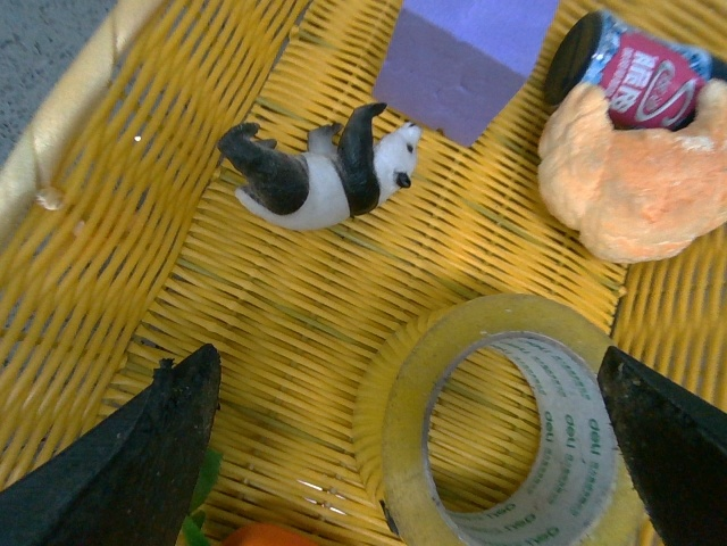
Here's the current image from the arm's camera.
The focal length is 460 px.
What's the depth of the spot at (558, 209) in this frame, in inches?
8.4in
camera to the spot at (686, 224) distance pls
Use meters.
0.197m
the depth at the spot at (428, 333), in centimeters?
15.8cm
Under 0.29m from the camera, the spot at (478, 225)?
yes
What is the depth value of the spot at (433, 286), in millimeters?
214mm
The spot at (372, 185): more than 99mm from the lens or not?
yes
